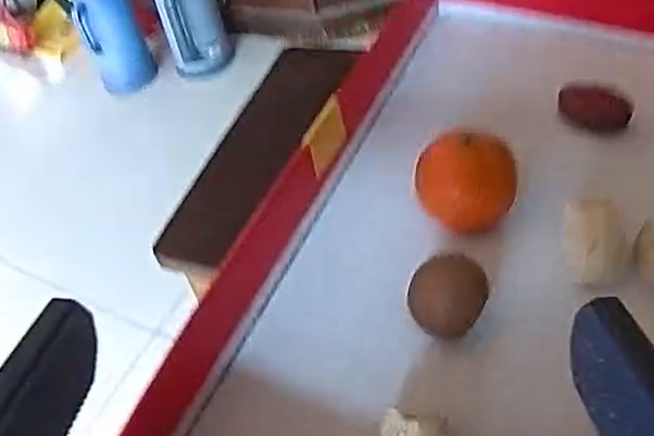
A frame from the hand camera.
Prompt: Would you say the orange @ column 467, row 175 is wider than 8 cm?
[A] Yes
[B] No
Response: B

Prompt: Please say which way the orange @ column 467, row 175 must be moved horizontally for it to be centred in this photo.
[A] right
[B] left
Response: B

